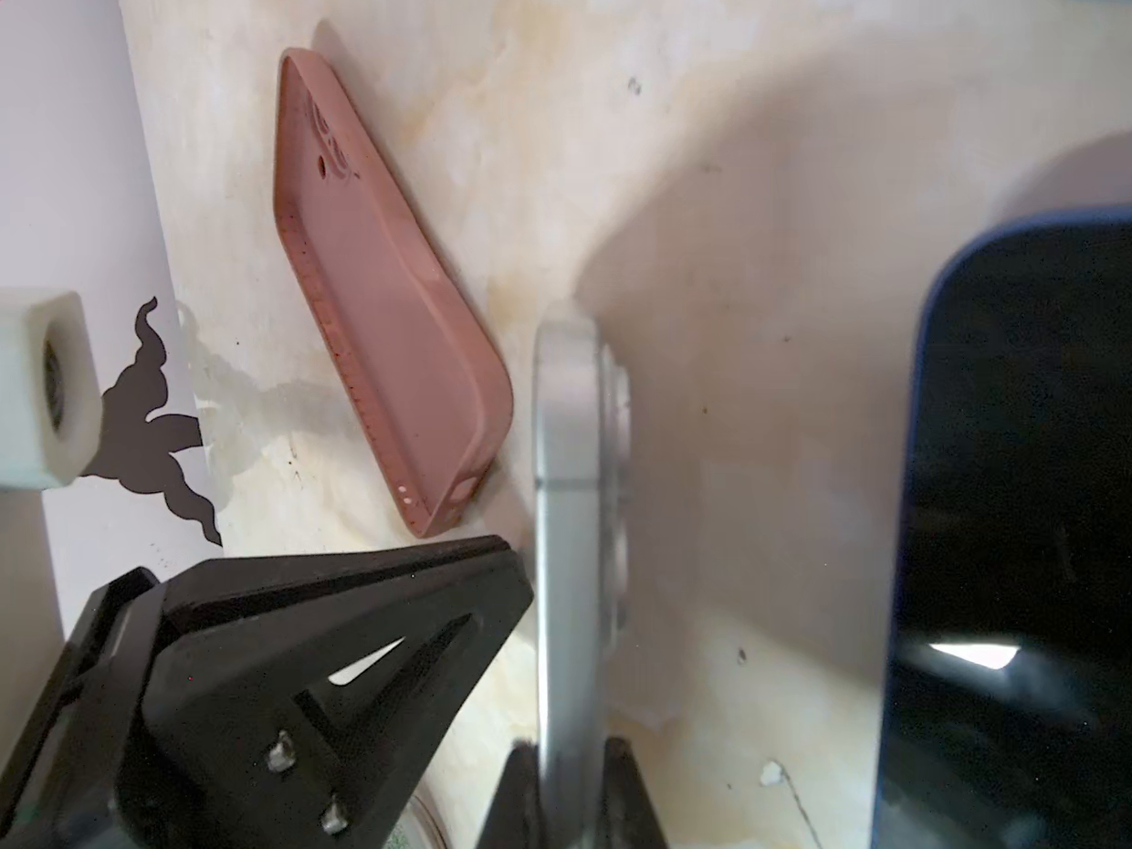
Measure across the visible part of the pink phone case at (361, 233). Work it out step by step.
True size ≈ 15.8 cm
Endpoints: (284, 55), (474, 490)
Apparent size = √((474 - 284)² + (490 - 55)²) = 475 px
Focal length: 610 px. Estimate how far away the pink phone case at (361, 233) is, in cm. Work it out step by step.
Distance from the camera = focal length · true size / apparent size = 610 · 15.8 / 475 = 20.3 cm
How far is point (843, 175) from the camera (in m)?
0.09
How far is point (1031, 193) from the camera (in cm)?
6.9
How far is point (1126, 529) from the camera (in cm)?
6.4
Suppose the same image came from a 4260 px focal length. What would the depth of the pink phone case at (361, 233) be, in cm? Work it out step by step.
Distance from the camera = focal length · true size / apparent size = 4260 · 15.8 / 475 = 141.7 cm
